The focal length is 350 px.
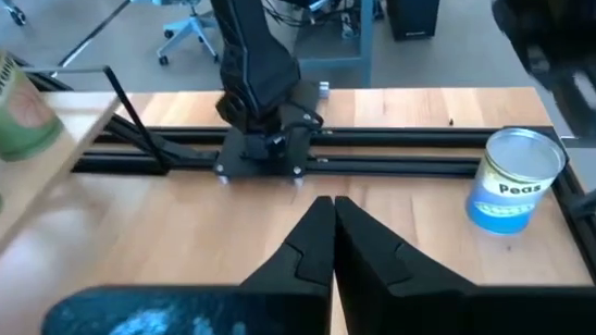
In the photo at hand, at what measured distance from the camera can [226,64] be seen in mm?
385

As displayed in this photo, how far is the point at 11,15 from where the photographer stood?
320.4cm

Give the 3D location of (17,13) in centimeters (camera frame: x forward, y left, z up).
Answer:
(314.9, 257.5, 141.4)

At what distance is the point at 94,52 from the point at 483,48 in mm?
2786

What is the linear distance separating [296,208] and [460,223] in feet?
0.640

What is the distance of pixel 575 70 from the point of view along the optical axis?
0.165m

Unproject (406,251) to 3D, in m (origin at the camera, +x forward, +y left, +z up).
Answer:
(0.070, -0.022, -0.017)

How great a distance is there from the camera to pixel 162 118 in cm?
61.2

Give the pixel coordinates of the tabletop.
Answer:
(420, 240)

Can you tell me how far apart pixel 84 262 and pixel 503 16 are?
1.630 ft

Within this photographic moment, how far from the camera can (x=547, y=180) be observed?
0.319 meters

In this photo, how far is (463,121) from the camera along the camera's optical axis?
1.687 feet

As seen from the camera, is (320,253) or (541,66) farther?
(541,66)

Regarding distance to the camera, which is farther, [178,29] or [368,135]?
[178,29]

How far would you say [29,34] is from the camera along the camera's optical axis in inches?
119.05

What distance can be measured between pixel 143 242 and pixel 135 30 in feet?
9.665

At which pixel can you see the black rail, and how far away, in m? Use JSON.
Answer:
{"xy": [388, 136], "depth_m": 0.486}

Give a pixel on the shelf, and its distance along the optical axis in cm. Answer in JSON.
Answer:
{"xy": [17, 199], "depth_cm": 31.7}

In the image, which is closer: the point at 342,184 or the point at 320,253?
the point at 320,253

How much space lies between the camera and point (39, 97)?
35.5 cm
